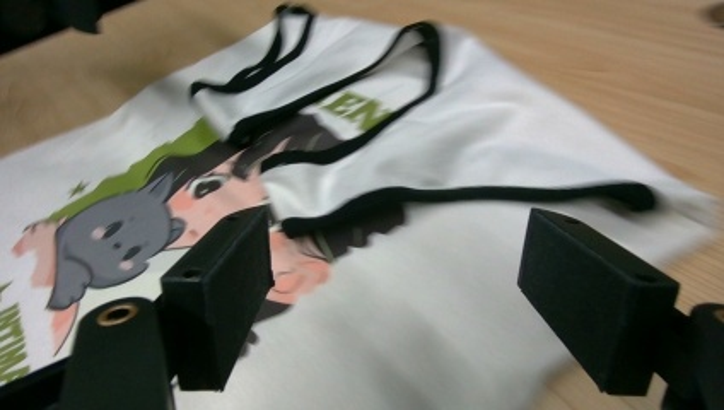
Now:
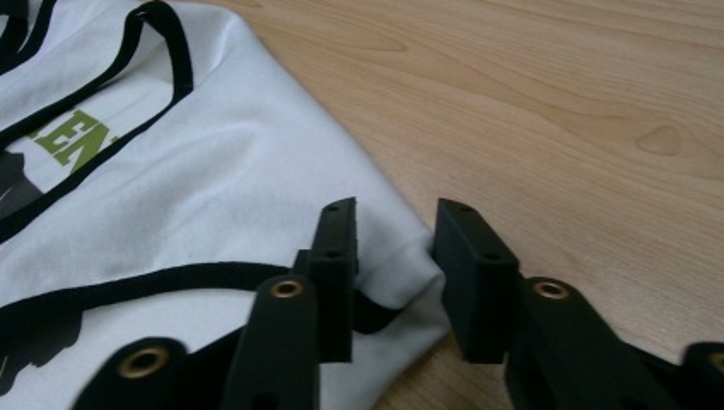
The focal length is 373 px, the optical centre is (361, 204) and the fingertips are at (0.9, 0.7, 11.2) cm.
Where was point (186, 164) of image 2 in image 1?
[470, 124]
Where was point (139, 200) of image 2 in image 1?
[439, 142]
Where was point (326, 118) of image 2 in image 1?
[568, 105]
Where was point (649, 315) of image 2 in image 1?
out of view
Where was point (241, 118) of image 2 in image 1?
[503, 100]
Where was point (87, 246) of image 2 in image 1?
[414, 164]
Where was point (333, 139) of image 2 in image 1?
[578, 117]
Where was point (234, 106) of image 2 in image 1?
[496, 92]
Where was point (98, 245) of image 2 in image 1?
[419, 165]
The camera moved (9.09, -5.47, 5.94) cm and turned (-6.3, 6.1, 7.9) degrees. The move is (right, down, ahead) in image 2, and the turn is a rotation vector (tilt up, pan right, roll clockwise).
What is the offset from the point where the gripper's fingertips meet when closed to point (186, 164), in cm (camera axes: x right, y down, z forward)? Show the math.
Same point in image 1: (470, 124)
Lens distortion: small
Corrected for the turn = (470, 124) rotated by (6.3, -6.1, -7.9) degrees = (416, 71)
Parallax in x = 416 − 186 = 230 px
Pixels from centre = 416 − 361 = 55 px
Depth = (focal length × move right − pixels from centre × move ahead) ÷ parallax = (373 × 9.09 − 55 × 5.94) ÷ 230 = (3390.57 − 326.7) ÷ 230 = 3063.87 ÷ 230 = 13.3 cm
Right of the camera = (x − centre x) × depth ÷ focal length = (186 − 361) × 13.3 ÷ 373 = -6.2 cm
Down from the camera = (y − centre y) × depth ÷ focal length = (164 − 204) × 13.3 ÷ 373 = -1.4 cm
Offset = (right, down, depth) − fingertips = (-6.2, -1.4, 13.3) − (0.9, 0.7, 11.2) = (-7.1, -2.1, 2.1) cm
Would the fingertips close on that exact spot? no
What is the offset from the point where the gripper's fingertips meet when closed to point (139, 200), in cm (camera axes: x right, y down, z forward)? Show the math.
Same point in image 1: (439, 142)
Lens distortion: small
Corrected for the turn = (439, 142) rotated by (6.3, -6.1, -7.9) degrees = (388, 93)
Parallax in x = 388 − 139 = 249 px
Pixels from centre = 388 − 361 = 27 px
Depth = (focal length × move right − pixels from centre × move ahead) ÷ parallax = (373 × 9.09 − 27 × 5.94) ÷ 249 = (3390.57 − 160.38) ÷ 249 = 3230.19 ÷ 249 = 13.0 cm
Right of the camera = (x − centre x) × depth ÷ focal length = (139 − 361) × 13.0 ÷ 373 = -7.7 cm
Down from the camera = (y − centre y) × depth ÷ focal length = (200 − 204) × 13.0 ÷ 373 = -0.1 cm
Offset = (right, down, depth) − fingertips = (-7.7, -0.1, 13.0) − (0.9, 0.7, 11.2) = (-8.6, -0.8, 1.8) cm
Would the fingertips close on that exact spot? no
